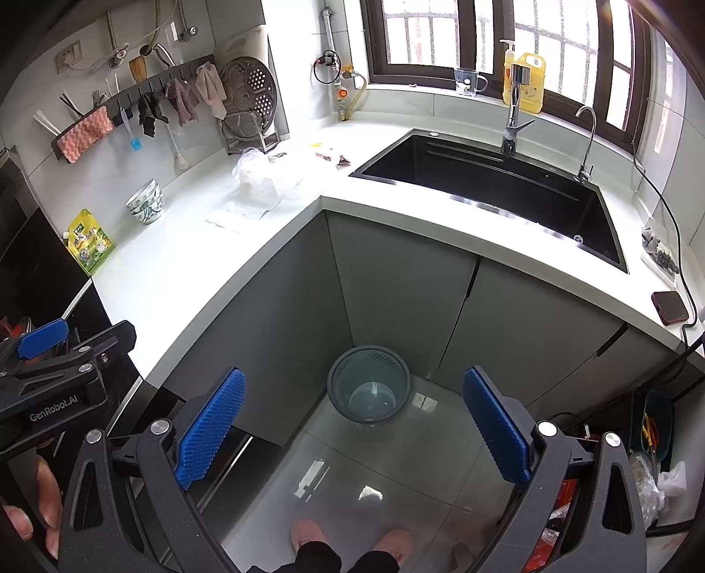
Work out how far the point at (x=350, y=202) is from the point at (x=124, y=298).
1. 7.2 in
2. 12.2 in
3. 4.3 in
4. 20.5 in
4. 20.5 in
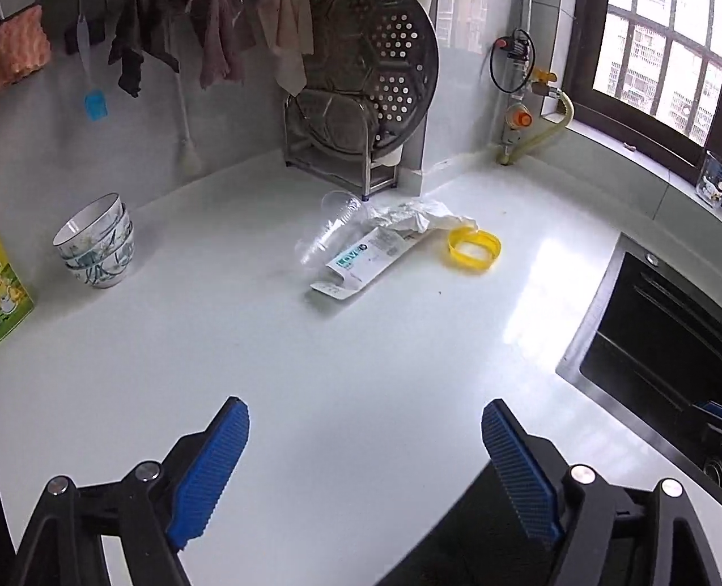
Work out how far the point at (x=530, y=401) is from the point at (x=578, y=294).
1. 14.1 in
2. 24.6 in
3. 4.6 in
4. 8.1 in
4. 8.1 in
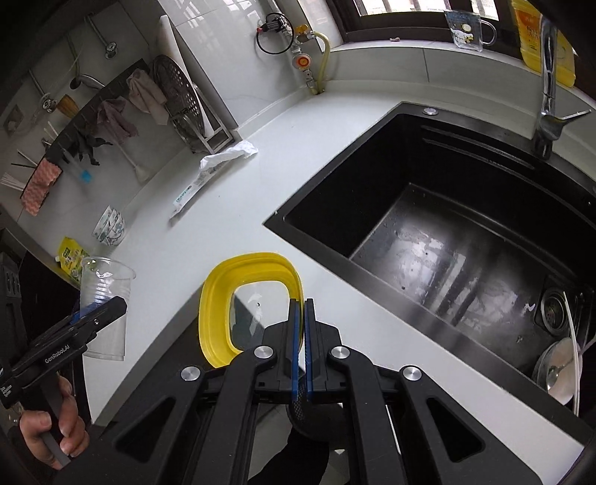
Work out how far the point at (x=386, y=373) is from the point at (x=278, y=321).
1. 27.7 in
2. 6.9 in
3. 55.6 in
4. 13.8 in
2. 6.9 in
